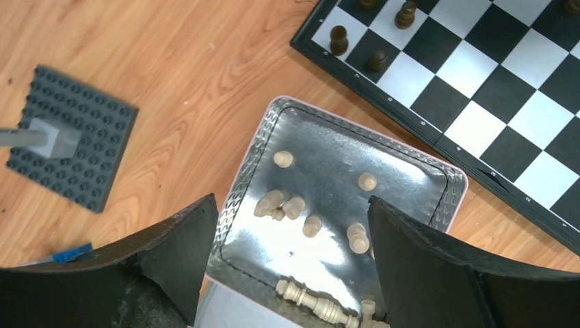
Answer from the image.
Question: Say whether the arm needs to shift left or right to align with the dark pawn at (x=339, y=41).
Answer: right

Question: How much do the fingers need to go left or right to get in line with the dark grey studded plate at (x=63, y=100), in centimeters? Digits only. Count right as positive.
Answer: -25.7

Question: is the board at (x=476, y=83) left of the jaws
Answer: No.

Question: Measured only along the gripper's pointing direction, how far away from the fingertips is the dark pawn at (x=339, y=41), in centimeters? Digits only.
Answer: 14.8

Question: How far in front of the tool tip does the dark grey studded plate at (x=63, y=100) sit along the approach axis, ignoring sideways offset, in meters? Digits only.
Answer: 0.180

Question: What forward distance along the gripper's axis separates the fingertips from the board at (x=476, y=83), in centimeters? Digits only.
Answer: 13.0

